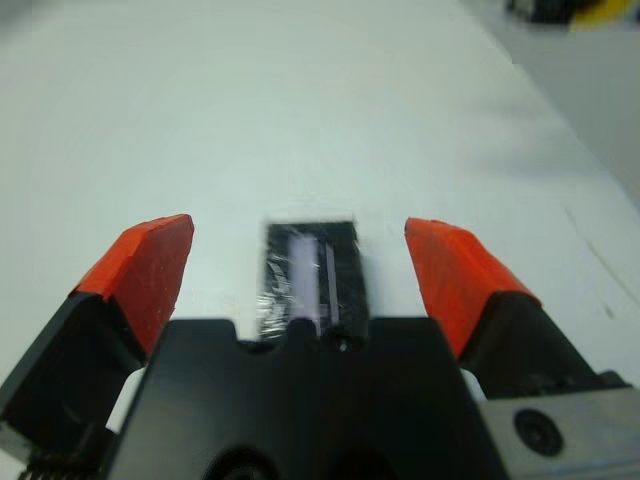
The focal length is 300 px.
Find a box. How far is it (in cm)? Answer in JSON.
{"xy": [312, 273], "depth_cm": 17.1}
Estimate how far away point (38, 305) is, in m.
0.19
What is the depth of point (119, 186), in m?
0.26
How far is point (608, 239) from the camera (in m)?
0.20
